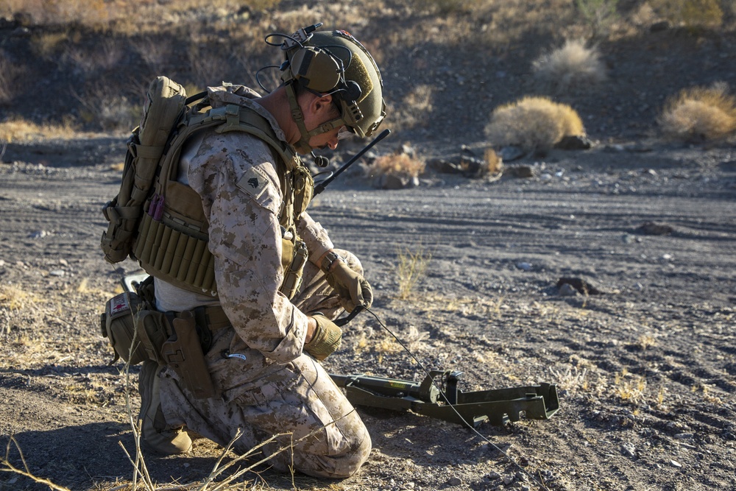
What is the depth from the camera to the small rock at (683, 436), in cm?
342.4
